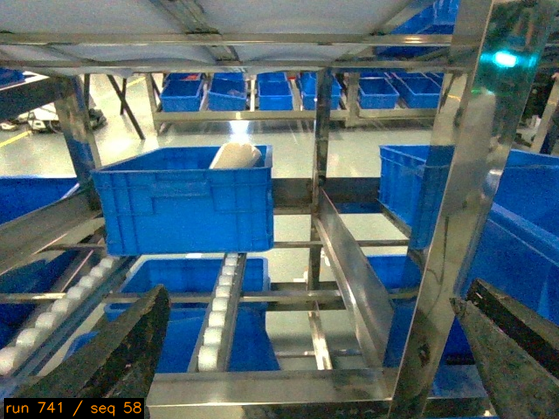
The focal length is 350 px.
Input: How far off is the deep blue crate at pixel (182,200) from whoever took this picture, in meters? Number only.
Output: 0.627
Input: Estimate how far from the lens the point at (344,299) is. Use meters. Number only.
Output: 0.637
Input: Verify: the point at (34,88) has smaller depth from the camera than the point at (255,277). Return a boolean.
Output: true
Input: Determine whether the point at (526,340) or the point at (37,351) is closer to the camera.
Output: point at (526,340)
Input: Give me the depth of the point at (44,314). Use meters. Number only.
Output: 0.493
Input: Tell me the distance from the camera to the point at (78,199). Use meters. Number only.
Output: 0.923
